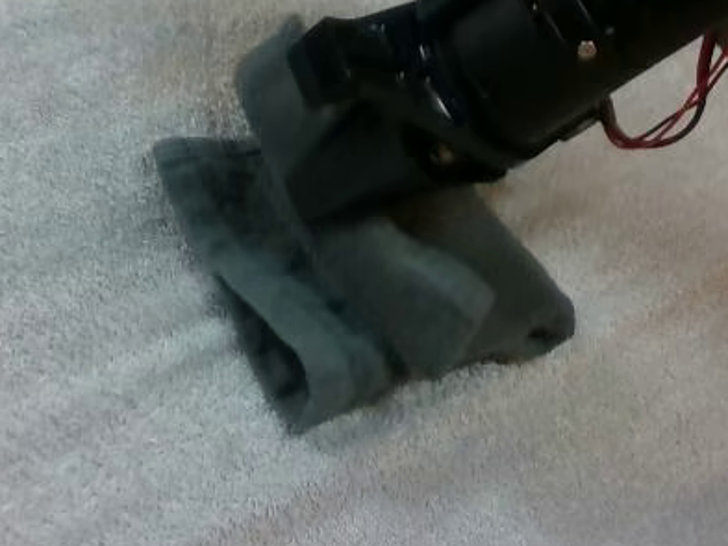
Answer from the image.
Q: depth from camera for the surface at (697, 250)
Answer in cm. Return JSON.
A: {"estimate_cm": 57.3}
Q: From this vantage point, how far off is the surface at (32, 326) in cm? Return JSON.
A: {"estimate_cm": 39.4}
Q: Along the viewing direction, how far away is the surface at (128, 223) in cm? Return JSON.
A: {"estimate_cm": 42.4}
Q: How far does the camera sit from the surface at (193, 356) in cm? Return JSON.
A: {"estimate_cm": 41.5}
Q: Need the closer of the surface at (443, 435) and the surface at (662, 315) to the camera. Return JSON.
A: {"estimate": "surface at (443, 435)"}
Q: Work out how far the surface at (206, 243) is from the camera's viewpoint. Answer in cm. Return JSON.
A: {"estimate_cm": 43.6}
Q: Please determine how far apart the surface at (443, 435) and the surface at (697, 250) are. Answer in cm. Return JSON.
A: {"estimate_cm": 19.9}
